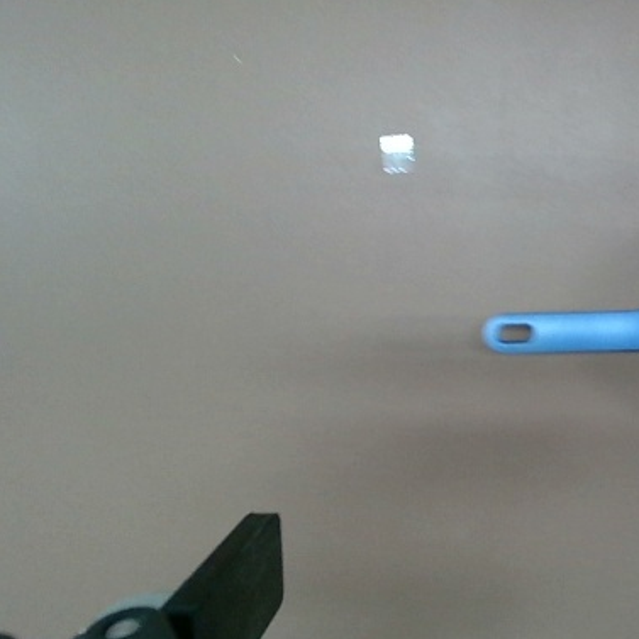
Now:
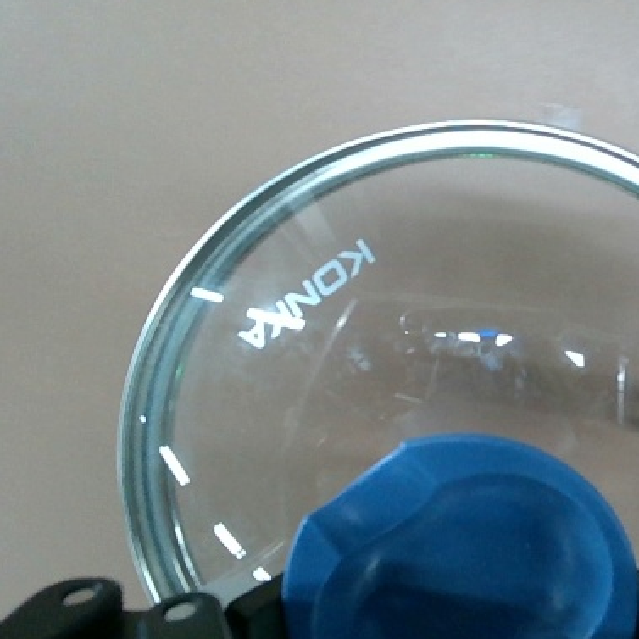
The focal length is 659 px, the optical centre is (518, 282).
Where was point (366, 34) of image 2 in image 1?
[263, 112]
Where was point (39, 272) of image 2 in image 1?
[63, 310]
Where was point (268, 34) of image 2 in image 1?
[200, 123]
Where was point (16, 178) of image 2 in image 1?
[42, 247]
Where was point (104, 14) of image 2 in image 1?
[91, 128]
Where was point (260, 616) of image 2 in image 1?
on the gripper
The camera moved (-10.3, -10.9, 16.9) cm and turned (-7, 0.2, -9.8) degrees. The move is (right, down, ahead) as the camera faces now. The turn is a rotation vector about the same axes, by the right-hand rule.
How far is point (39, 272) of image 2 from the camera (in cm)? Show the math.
Match in image 1: (63, 310)
Lens distortion: small
With the camera's turn undone = (63, 310) rotated by (7, -0.2, 9.8) degrees = (64, 151)
Parallax in y = 151 - 272 = -121 px
Pixels from centre = 151 - 282 = -131 px
Depth = (focal length * move down - pixels from centre * move ahead) / parallax = (659 * (-10.9) - (-131) * 16.9) / (-121) = (-7183.1 - (-2213.9)) / (-121) = -4969.2 / (-121) = 41.1 cm
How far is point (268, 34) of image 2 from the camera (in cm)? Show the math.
Match in image 1: (200, 123)
Lens distortion: small
With the camera's turn undone = (200, 123) rotated by (7, -0.2, 9.8) degrees = (223, -21)
Parallax in y = -21 - 34 = -55 px
Pixels from centre = -21 - 282 = -303 px
Depth = (focal length * move down - pixels from centre * move ahead) / parallax = (659 * (-10.9) - (-303) * 16.9) / (-55) = (-7183.1 - (-5120.7)) / (-55) = -2062.4 / (-55) = 37.5 cm
